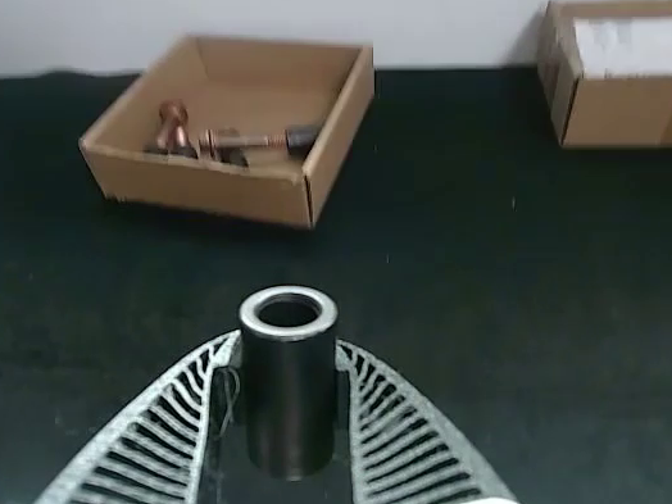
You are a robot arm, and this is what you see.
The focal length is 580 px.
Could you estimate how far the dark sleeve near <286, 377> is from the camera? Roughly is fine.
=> The depth of the dark sleeve near <286, 377> is 11 centimetres.
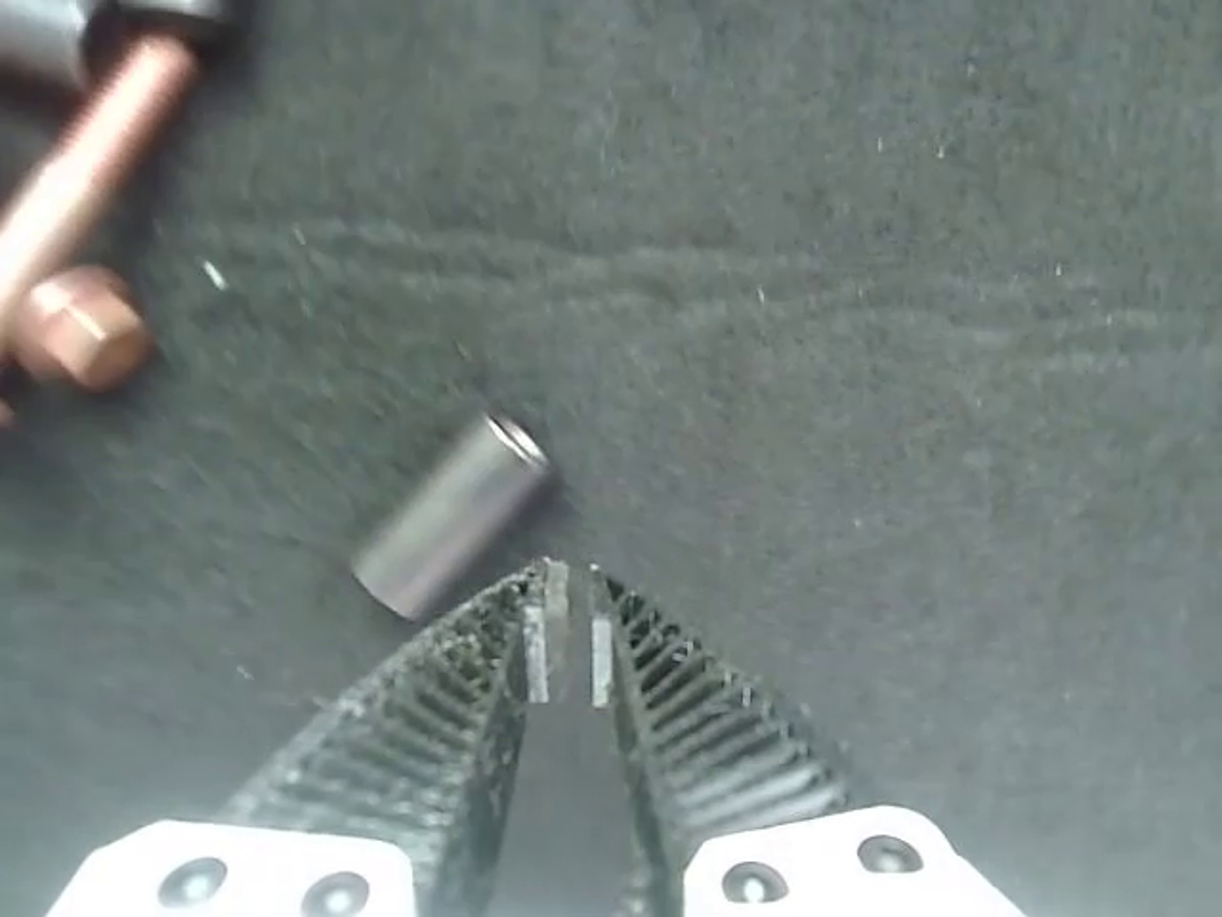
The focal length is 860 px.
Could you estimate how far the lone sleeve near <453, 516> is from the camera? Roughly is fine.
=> The depth of the lone sleeve near <453, 516> is 15 centimetres.
